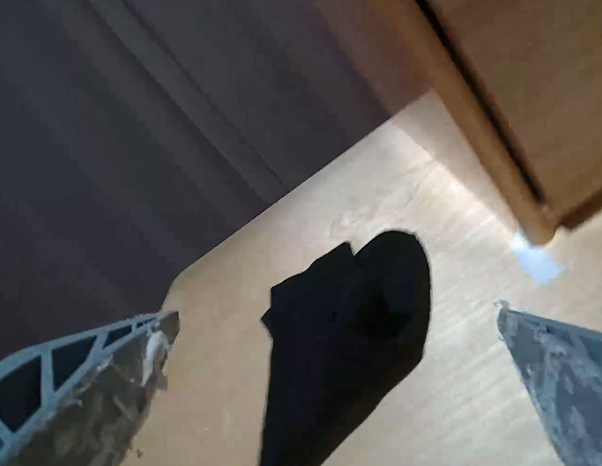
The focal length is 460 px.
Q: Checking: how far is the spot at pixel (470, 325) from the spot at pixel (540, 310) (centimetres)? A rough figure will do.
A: 4 cm
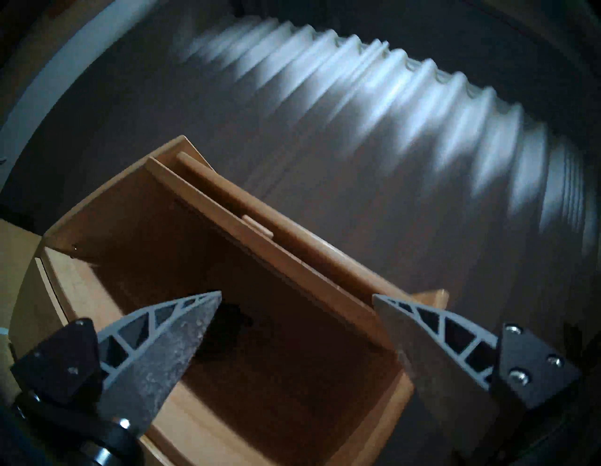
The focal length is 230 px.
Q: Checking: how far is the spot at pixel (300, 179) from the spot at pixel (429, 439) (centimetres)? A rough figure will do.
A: 131 cm
